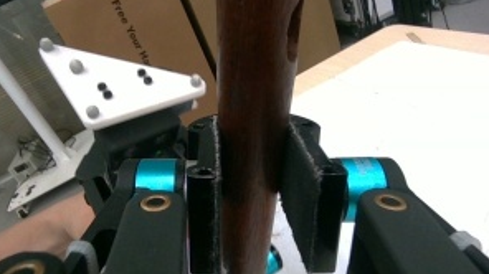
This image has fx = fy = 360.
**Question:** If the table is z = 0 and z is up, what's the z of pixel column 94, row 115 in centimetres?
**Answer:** 22.0 centimetres

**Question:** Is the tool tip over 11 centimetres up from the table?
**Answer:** Yep

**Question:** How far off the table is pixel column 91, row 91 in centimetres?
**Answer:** 22.7 centimetres

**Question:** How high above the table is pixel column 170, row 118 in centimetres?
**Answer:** 19.6 centimetres

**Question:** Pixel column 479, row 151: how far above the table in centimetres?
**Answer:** 0.0 centimetres

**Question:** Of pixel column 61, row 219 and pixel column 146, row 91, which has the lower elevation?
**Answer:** Pixel column 61, row 219

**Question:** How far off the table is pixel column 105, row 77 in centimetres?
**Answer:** 22.9 centimetres

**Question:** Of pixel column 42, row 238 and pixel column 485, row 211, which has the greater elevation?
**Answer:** Pixel column 42, row 238

